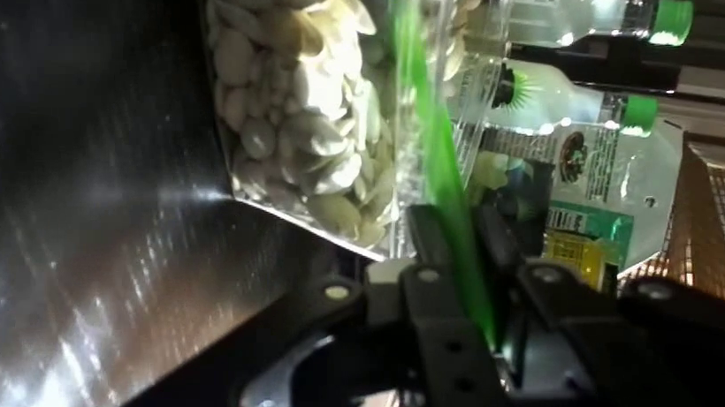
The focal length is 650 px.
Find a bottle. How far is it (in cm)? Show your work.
Pixel: (541, 102)
Edges: (548, 133), (559, 71)
Size in pixels = √((559 − 548)² + (133 − 71)²) = 63 px
True size ≈ 4.2 cm
Distance = focal length × true size ÷ size in pixels = 650 × 4.2 ÷ 63 = 43.3 cm
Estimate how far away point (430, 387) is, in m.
0.088
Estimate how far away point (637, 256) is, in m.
0.520
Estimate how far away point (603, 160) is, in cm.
52.2
